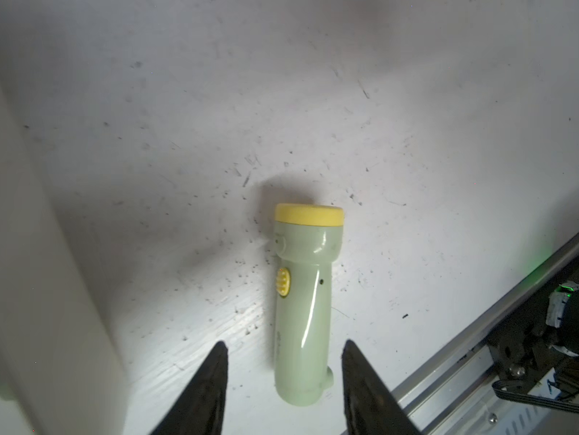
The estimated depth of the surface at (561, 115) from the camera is 28.0 cm.
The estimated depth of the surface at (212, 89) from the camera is 16.4 cm.
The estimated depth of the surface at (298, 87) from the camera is 18.3 cm.
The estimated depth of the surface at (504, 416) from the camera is 25.8 cm.
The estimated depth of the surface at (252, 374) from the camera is 17.9 cm.
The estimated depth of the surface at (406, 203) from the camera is 21.7 cm.
